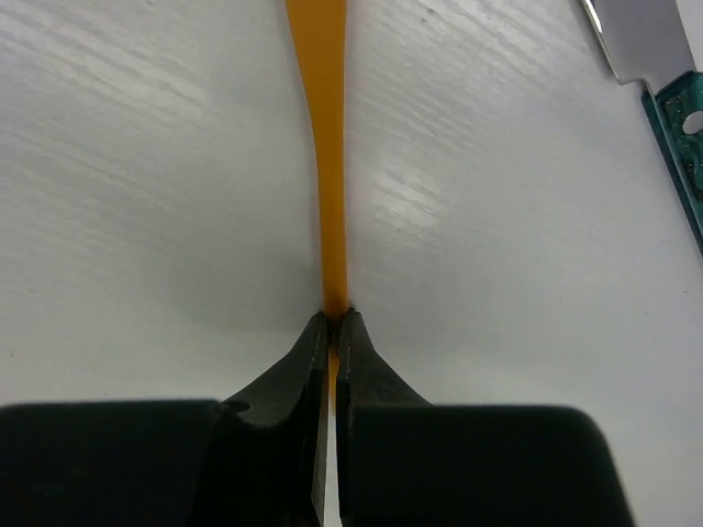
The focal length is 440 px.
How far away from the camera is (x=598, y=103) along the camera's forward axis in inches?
4.48

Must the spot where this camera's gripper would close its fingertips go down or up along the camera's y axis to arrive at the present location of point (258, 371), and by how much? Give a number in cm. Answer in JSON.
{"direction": "down", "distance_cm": 2.0}

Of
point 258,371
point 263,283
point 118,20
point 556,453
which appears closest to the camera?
point 556,453

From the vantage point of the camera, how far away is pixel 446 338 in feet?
0.52

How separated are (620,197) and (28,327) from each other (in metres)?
0.19

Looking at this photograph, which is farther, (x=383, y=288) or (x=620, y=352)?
(x=620, y=352)

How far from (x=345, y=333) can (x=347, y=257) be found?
26mm

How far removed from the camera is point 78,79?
10.0 cm

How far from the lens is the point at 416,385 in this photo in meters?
0.17

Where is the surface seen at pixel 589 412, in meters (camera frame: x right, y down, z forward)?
(0.107, 0.066, 0.196)

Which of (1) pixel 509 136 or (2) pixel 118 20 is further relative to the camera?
(1) pixel 509 136

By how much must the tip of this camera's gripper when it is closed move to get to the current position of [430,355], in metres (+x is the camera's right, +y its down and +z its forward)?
(0.034, 0.014, 0.014)

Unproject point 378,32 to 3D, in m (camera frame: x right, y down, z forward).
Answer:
(0.006, -0.054, 0.099)

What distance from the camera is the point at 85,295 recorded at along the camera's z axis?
0.442 ft

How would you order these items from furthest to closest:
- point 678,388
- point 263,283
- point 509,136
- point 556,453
point 678,388 > point 263,283 > point 509,136 > point 556,453

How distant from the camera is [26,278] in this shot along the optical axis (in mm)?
129

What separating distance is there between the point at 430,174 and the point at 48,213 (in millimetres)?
106

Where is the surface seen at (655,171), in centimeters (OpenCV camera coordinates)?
(8.9, -2.8, 12.7)

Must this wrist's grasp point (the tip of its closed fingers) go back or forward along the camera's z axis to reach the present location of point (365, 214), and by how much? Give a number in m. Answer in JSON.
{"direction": "back", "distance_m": 0.022}

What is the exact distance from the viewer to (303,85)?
0.343 feet

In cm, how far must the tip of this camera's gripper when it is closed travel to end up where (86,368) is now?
9.1

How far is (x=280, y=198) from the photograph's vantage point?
12.1cm

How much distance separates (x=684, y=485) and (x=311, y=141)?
289 mm

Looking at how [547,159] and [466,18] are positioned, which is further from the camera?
[547,159]

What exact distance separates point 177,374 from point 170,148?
0.09 m

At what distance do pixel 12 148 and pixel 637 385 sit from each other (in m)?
0.24

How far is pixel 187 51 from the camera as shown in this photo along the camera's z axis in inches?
3.88
